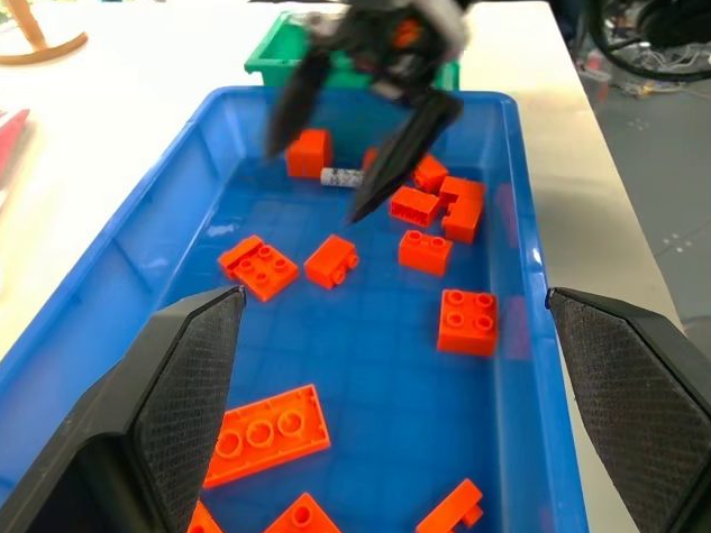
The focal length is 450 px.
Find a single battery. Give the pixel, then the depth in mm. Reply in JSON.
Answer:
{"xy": [344, 176], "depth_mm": 331}

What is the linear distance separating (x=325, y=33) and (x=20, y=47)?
555 mm

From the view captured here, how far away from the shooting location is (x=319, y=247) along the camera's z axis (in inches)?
11.78

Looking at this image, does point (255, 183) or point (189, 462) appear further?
point (255, 183)

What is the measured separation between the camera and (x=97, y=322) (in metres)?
0.223

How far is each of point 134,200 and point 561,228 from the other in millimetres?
278

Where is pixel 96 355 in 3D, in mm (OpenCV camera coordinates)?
(-133, 46, 223)

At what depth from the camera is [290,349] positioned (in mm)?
248

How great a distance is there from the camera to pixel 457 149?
13.47 inches

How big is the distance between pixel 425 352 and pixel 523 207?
3.78 inches

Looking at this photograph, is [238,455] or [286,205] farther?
[286,205]

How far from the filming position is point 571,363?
0.299 ft

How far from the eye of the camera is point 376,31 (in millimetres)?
213

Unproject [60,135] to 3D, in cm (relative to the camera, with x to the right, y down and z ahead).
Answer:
(-29.6, -13.2, 43.6)

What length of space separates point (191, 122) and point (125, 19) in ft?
1.621

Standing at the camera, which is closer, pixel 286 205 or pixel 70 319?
pixel 70 319

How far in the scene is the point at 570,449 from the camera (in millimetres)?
149

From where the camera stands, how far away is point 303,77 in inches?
9.75
